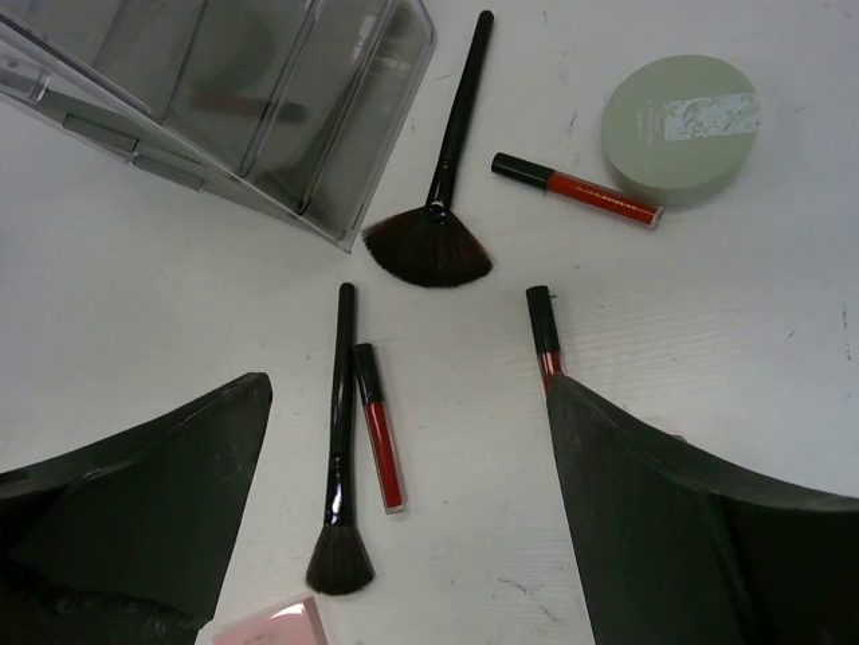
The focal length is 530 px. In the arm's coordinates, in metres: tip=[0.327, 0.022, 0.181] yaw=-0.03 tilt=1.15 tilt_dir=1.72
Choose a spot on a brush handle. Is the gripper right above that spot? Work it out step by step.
Brush handle: pixel (341, 489)
Where the gripper would land: (522, 423)
Offset right in the image ≈ -0.111 m
Offset up in the image ≈ -0.040 m
Image right, in the arm's axes = (cos(yaw), sin(yaw)) = (cos(-0.03), sin(-0.03)) = (1.000, -0.030)
Image up, in the arm's axes = (-sin(yaw), cos(yaw)) = (0.030, 1.000)
Move = offset right × image right + offset up × image up = -0.111 × (1.000, -0.030) + (-0.040) × (0.030, 1.000) = (-0.112, -0.037) m
New position = tip + move = (0.327, 0.022) + (-0.112, -0.037) = (0.215, -0.015) m
Distance to move = √((-0.112)² + (-0.037)²) = 0.118 m
Lined up (within 0.02 m)? 0.118 ≥ 0.02, so no
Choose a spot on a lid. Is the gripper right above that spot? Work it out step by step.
Lid: pixel (681, 121)
Where the gripper would land: (522, 423)
Offset right in the image ≈ 0.094 m
Offset up in the image ≈ 0.150 m
Image right, in the arm's axes = (cos(yaw), sin(yaw)) = (cos(-0.03), sin(-0.03)) = (1.000, -0.030)
Image up, in the arm's axes = (-sin(yaw), cos(yaw)) = (0.030, 1.000)
Move = offset right × image right + offset up × image up = 0.094 × (1.000, -0.030) + 0.150 × (0.030, 1.000) = (0.099, 0.147) m
New position = tip + move = (0.327, 0.022) + (0.099, 0.147) = (0.426, 0.169) m
Distance to move = √(0.099² + 0.147²) = 0.177 m
Lined up (within 0.02 m)? 0.177 ≥ 0.02, so no
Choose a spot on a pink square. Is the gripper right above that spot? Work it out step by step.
Pink square: pixel (293, 624)
Where the gripper would land: (522, 423)
Offset right in the image ≈ -0.147 m
Offset up in the image ≈ -0.122 m
Image right, in the arm's axes = (cos(yaw), sin(yaw)) = (cos(-0.03), sin(-0.03)) = (1.000, -0.030)
Image up, in the arm's axes = (-sin(yaw), cos(yaw)) = (0.030, 1.000)
Move = offset right × image right + offset up × image up = -0.147 × (1.000, -0.030) + (-0.122) × (0.030, 1.000) = (-0.151, -0.118) m
New position = tip + move = (0.327, 0.022) + (-0.151, -0.118) = (0.176, -0.096) m
Distance to move = √((-0.151)² + (-0.118)²) = 0.192 m
Lined up (within 0.02 m)? 0.192 ≥ 0.02, so no
